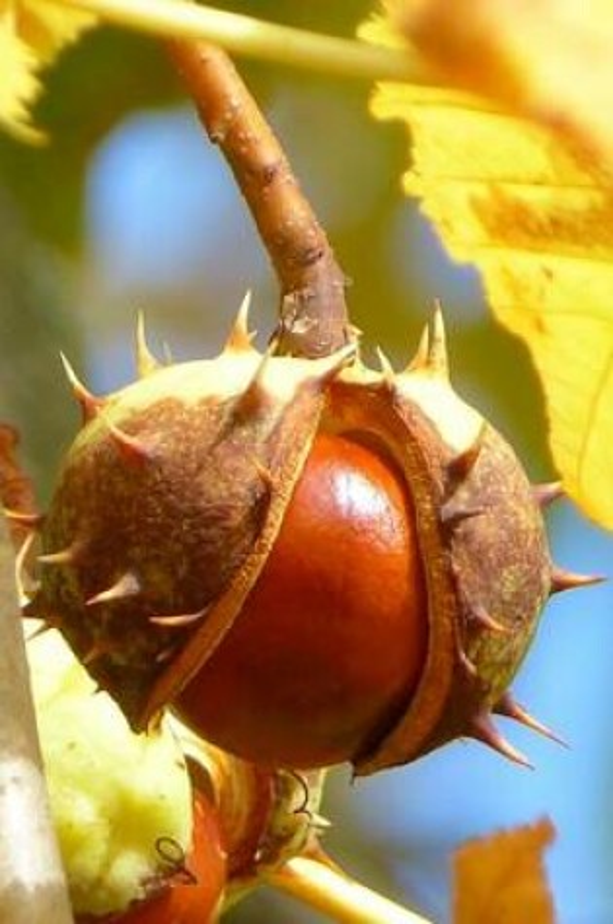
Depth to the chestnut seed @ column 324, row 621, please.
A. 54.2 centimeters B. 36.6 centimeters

B.

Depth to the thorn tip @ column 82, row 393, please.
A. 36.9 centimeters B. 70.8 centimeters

A.

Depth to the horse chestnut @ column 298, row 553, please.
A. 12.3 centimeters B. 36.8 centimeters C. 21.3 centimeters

B.

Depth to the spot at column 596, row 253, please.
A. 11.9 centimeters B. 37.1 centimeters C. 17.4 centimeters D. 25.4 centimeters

B.

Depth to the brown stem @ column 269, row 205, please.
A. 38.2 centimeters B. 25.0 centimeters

A.

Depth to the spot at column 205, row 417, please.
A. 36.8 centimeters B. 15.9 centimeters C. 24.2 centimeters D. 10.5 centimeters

A.

